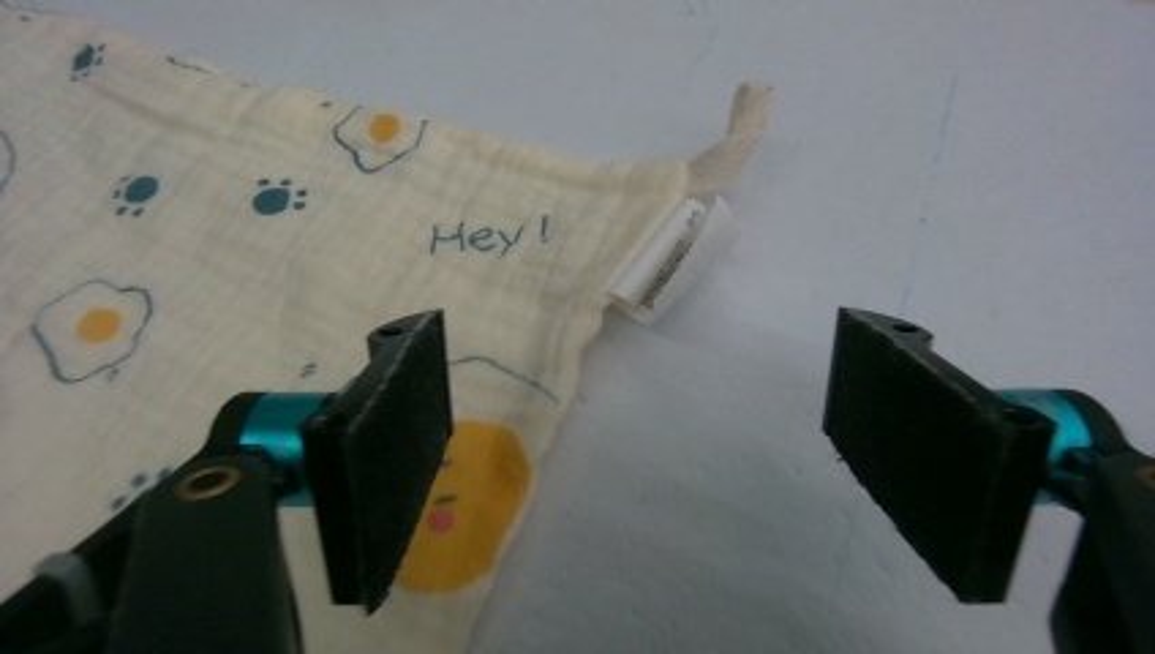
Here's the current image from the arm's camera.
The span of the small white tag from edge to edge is 1.4 centimeters.
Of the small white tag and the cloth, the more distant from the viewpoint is the cloth.
